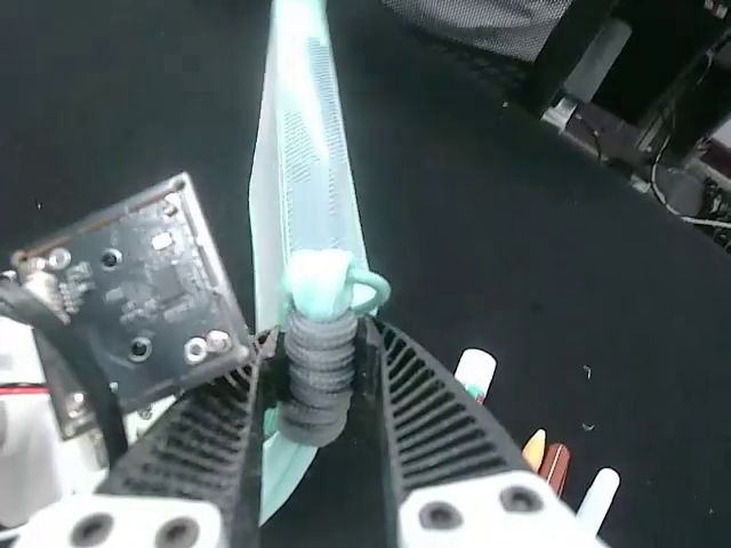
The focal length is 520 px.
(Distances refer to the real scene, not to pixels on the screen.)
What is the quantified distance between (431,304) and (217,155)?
0.580ft

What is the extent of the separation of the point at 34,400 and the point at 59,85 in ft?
0.737

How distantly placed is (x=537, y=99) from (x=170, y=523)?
25.70 inches

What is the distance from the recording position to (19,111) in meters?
0.347

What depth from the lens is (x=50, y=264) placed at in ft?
0.363

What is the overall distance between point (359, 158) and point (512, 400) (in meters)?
0.195

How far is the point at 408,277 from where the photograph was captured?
0.334 m

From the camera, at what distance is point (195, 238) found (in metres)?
0.113

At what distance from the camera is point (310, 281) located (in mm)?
119

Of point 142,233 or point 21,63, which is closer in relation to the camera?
point 142,233

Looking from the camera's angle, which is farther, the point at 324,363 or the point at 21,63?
the point at 21,63

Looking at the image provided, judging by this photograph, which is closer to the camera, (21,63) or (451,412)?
(451,412)

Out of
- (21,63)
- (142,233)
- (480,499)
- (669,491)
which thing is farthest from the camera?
(21,63)

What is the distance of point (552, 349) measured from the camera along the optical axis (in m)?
0.326

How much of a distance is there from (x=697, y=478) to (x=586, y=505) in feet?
0.259

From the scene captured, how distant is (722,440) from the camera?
0.315m

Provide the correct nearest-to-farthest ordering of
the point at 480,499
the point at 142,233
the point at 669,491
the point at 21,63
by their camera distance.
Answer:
the point at 480,499, the point at 142,233, the point at 669,491, the point at 21,63

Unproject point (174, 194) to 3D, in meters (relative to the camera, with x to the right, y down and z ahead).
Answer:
(-0.041, -0.016, 0.116)

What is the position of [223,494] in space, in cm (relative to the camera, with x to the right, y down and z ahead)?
(-2.1, 3.5, 8.0)

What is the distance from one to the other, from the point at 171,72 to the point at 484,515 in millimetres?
394

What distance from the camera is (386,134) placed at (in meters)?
0.394

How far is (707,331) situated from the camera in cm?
35.3

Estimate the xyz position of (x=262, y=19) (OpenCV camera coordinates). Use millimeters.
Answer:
(-80, -205, 433)
